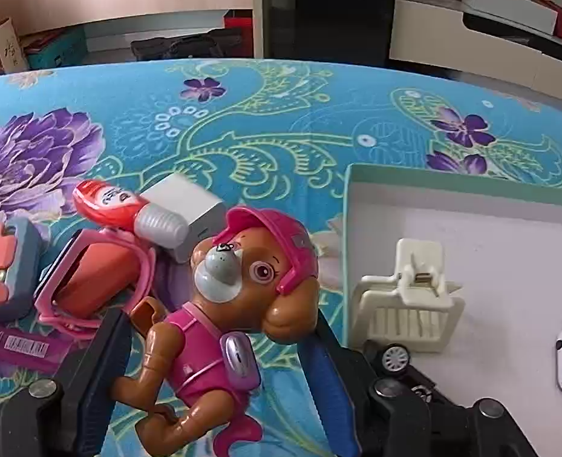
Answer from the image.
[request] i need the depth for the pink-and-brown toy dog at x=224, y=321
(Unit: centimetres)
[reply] Close to 10.0 centimetres.
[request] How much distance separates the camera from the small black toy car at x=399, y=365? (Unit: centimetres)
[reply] Depth: 13.3 centimetres.
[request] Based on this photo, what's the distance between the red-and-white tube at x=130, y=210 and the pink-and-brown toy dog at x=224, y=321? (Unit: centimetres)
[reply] Just about 10.6 centimetres.
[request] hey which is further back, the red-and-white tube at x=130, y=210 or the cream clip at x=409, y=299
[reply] That would be the red-and-white tube.
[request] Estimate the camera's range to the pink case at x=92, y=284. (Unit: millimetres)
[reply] Approximately 172 millimetres.
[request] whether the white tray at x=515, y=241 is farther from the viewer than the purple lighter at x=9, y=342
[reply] Yes
